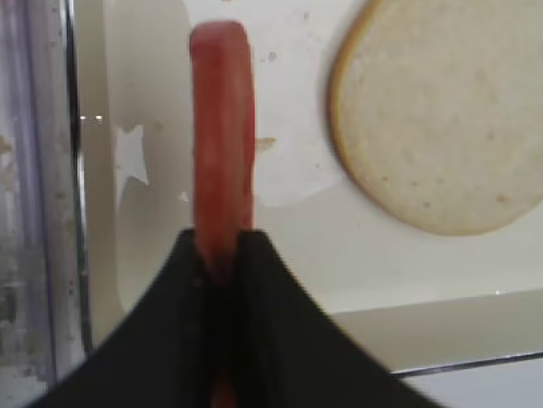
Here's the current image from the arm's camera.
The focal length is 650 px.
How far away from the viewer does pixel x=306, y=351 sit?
8.0 centimeters

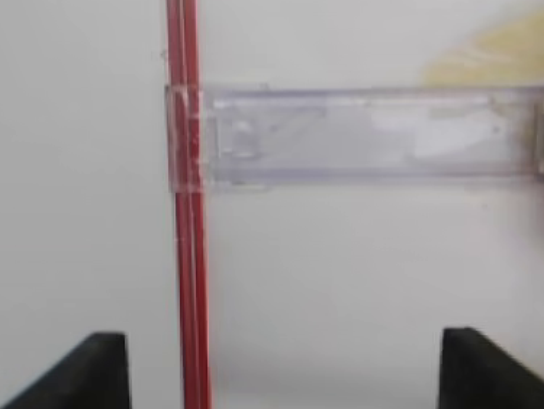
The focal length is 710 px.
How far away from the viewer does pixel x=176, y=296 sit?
27.9 centimeters

